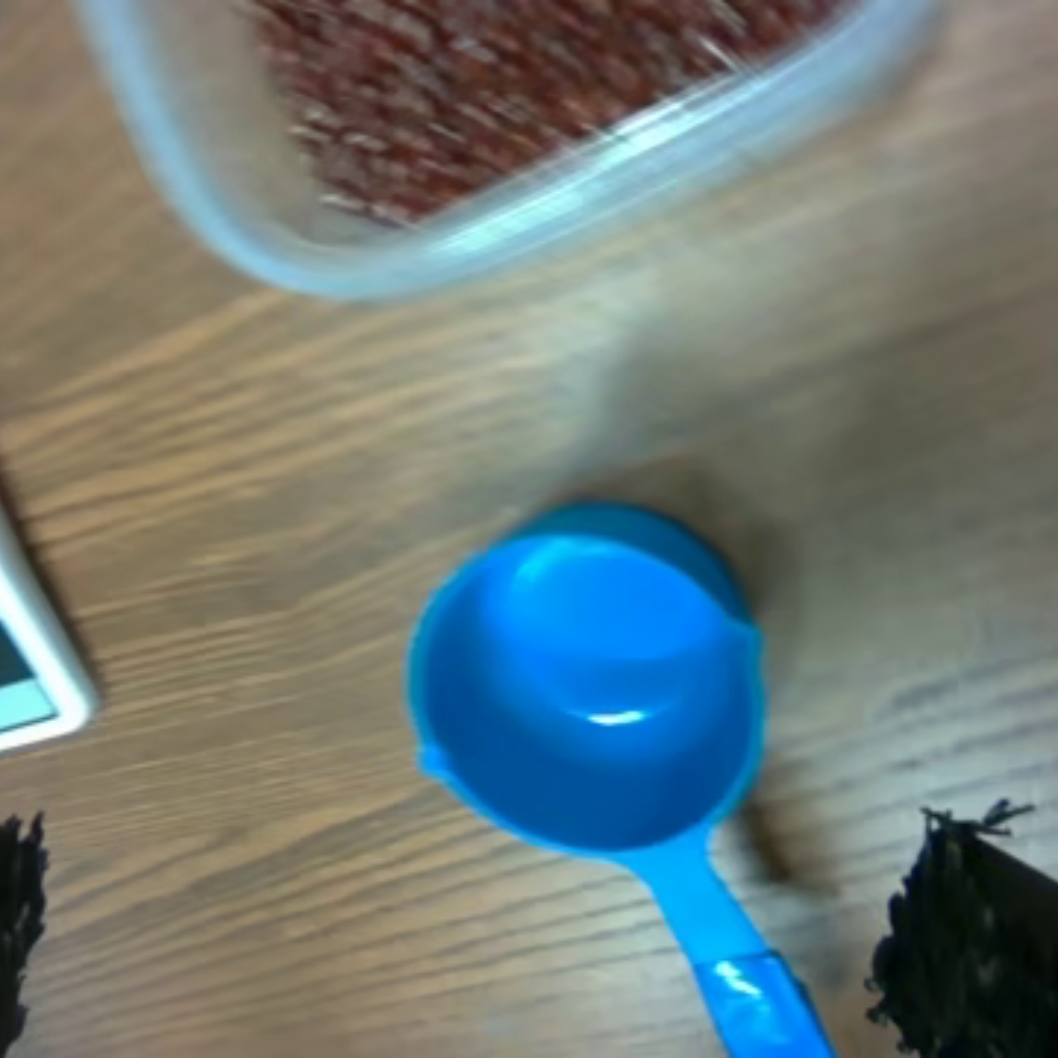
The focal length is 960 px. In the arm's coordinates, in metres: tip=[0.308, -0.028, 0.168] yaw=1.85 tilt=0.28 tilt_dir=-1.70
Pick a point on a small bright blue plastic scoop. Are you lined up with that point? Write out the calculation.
Small bright blue plastic scoop: pixel (589, 645)
Going straight down, the gripper lands at: (653, 456)
Error right in the image: about -0.015 m
Error up in the image: about -0.056 m
Image right, in the arm's axes = (cos(yaw), sin(yaw)) = (cos(1.85), sin(1.85)) = (-0.276, 0.961)
Image up, in the arm's axes = (-sin(yaw), cos(yaw)) = (-0.961, -0.276)
Move = error right * image right + error up * image up = -0.015 * (-0.276, 0.961) + (-0.056) * (-0.961, -0.276) = (0.058, 0.001) m
New position = tip + move = (0.308, -0.028) + (0.058, 0.001) = (0.366, -0.027) m
Length of the move = sqrt(0.058^2 + 0.001^2) = 0.058 m
Lined up (within 0.02 m)? 0.058 >= 0.02, so no
